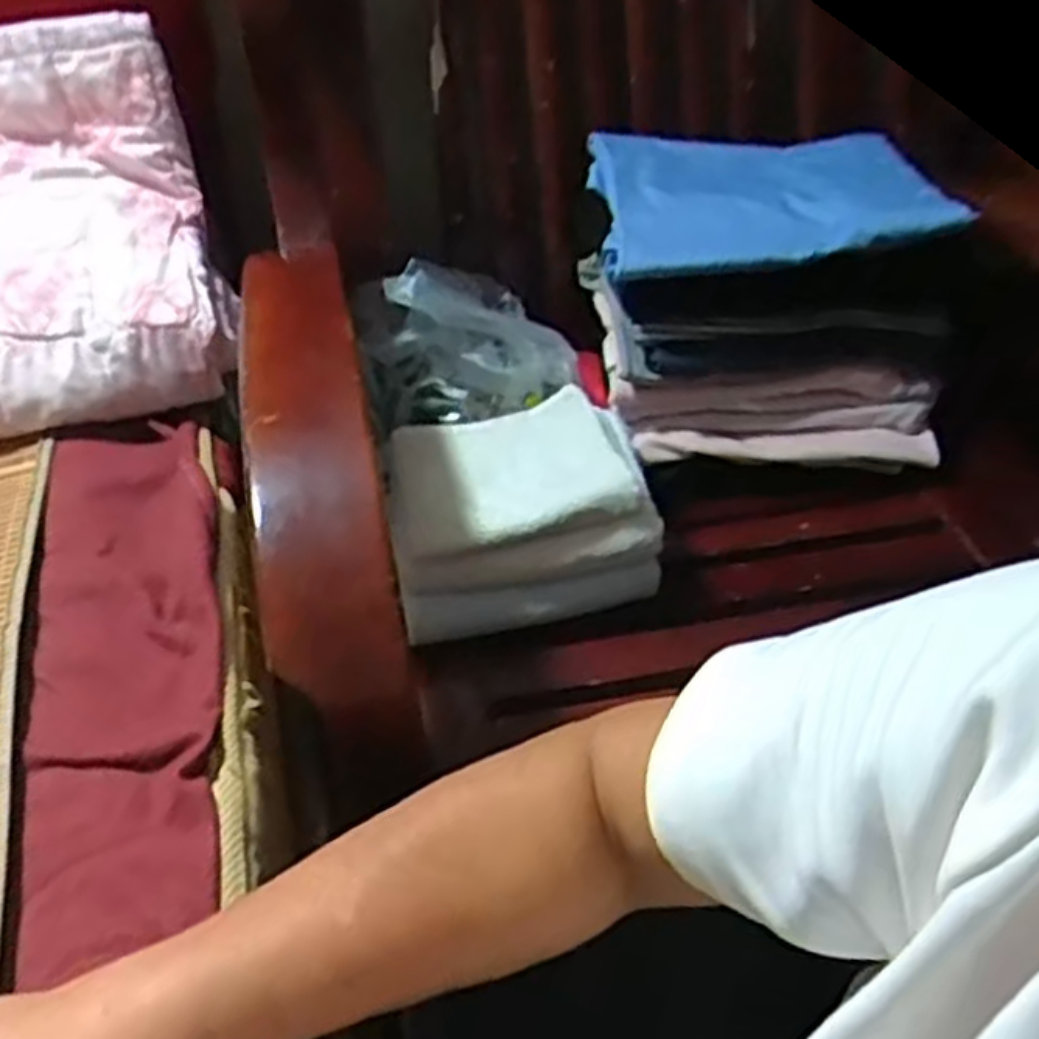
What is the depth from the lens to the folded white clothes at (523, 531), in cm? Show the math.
Edge pixels: (391, 546), (646, 482)
True span parallel to the image plane: about 19.8 cm
Apparent span = sqrt((646 - 391)^2 + (546 - 482)^2) = 263 px
Focal length: about 1050 px
Distance = focal length * true span / apparent span = 1050 * 19.8 / 263 = 79.0 cm
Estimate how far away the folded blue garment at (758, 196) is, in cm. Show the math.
Edge pixels: (607, 209), (971, 209)
True span parallel to the image plane: about 29.9 cm
Apparent span = 971 - 607 = 364 px
Distance = focal length * true span / apparent span = 1050 * 29.9 / 364 = 86.2 cm
